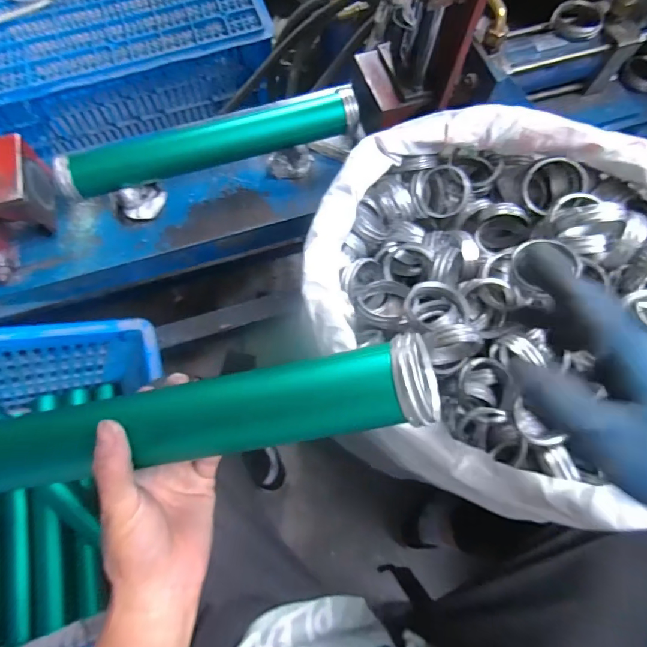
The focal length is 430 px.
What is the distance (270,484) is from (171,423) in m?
0.578

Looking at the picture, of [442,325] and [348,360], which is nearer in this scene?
[348,360]

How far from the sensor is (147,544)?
0.280 metres

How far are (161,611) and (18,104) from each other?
885 mm

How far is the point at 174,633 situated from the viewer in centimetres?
29.5

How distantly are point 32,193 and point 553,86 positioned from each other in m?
0.660

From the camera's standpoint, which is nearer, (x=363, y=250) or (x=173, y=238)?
(x=363, y=250)

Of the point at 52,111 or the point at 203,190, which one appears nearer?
the point at 203,190

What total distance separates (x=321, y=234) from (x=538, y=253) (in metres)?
0.206

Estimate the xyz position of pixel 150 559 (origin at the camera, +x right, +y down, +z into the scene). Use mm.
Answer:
(-110, 146, 283)

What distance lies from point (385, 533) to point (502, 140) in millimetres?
751

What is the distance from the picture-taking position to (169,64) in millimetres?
785

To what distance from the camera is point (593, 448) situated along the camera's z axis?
0.245 m

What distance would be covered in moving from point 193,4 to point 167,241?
631mm

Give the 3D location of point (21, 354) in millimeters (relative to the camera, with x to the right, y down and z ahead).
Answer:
(-438, 42, 605)

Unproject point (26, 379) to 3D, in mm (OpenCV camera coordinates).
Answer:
(-499, 90, 705)

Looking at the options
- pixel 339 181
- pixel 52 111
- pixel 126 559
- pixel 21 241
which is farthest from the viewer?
pixel 52 111

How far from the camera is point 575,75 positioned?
551 mm

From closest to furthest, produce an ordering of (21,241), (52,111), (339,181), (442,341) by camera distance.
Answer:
1. (442,341)
2. (339,181)
3. (21,241)
4. (52,111)

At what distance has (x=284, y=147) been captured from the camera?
559mm

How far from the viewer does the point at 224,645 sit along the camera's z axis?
1.438 feet

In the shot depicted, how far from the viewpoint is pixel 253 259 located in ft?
3.364

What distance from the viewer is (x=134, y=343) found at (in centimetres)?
70.0
